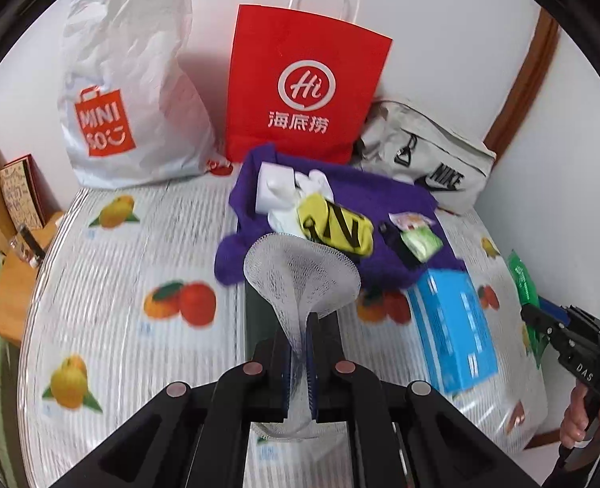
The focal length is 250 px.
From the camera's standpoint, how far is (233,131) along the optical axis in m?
0.36

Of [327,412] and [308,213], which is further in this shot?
[308,213]

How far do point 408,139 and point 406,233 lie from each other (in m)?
0.19

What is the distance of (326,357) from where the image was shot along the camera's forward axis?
0.260ft

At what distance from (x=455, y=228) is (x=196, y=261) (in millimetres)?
503

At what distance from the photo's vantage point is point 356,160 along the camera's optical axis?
1.586 ft

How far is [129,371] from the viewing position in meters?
0.17

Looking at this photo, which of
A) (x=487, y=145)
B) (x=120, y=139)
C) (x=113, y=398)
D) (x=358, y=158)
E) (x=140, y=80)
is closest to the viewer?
(x=113, y=398)

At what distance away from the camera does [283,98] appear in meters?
0.32

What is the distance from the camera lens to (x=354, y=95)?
330 millimetres

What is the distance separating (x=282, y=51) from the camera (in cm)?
26.0

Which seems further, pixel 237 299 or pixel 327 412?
pixel 237 299

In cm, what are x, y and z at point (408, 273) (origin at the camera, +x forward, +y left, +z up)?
(28.9, -13.8, -3.6)

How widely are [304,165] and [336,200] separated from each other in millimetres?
79

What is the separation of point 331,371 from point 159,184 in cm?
37.3

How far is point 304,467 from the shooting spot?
15.8 cm

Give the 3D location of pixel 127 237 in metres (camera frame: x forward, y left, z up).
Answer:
(0.264, 0.225, 0.012)

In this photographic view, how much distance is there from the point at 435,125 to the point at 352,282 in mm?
403

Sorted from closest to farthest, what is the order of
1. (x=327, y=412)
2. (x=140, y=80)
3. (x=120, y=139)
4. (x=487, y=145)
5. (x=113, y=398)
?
(x=327, y=412) → (x=113, y=398) → (x=140, y=80) → (x=120, y=139) → (x=487, y=145)

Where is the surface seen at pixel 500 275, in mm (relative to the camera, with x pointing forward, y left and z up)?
(408, -450, -62)

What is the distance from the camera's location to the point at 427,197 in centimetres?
42.1

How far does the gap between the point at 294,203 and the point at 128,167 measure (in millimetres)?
240
